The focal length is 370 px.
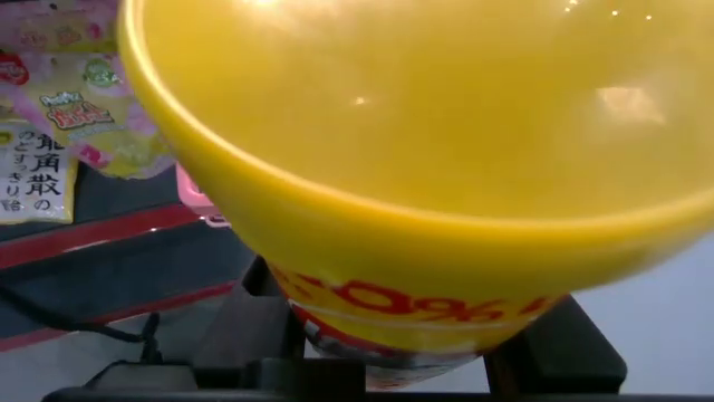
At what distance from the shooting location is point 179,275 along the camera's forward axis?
3.027 ft

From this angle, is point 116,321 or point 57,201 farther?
point 116,321

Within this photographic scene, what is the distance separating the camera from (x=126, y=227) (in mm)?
583

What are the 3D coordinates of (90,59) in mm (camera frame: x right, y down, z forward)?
(-310, -169, 429)

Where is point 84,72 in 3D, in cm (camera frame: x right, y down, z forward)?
(-32.1, -15.6, 43.3)

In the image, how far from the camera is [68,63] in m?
0.43

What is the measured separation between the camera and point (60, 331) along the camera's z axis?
2.960ft

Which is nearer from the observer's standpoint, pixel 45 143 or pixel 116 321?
pixel 45 143

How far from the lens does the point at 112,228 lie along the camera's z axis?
57.8 cm

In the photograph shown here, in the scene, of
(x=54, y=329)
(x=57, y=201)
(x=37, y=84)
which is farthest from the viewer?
(x=54, y=329)

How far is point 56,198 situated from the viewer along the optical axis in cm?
54.9

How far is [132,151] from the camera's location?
0.53m

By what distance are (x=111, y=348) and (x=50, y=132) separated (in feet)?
2.27

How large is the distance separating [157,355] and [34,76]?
0.76m

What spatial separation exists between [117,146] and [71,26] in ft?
0.52

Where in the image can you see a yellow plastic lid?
(424, 133)

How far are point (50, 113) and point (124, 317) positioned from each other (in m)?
0.65

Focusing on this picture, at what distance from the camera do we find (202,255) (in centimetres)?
93.6
